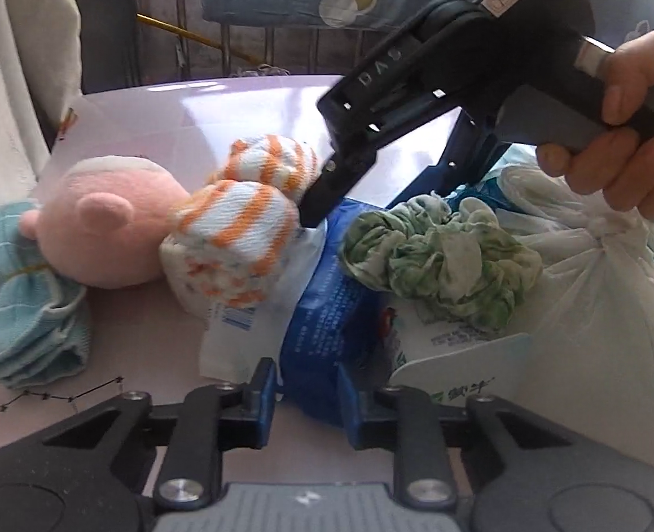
Query: Tell me the distance between the camera and the surface at (625,341).
Result: 15.6 centimetres.
Query: How much distance separates the camera from the surface at (71,311)?
Result: 19.0 centimetres.
Query: Less than 200 centimetres from the camera: is that where the surface at (338,3) is? Write 1 for yes and 0 for no.
Result: 1
Query: does the surface at (17,476) exceed 8.2 centimetres in distance from the camera
Write 1 for yes and 0 for no.
Result: 0
Query: In this image, is the surface at (609,34) over 50 centimetres away from the camera? Write 1 for yes and 0 for no.
Result: 1
Query: Measure how much further back the surface at (424,142) is relative to the surface at (583,520).
Result: 32.3 centimetres.
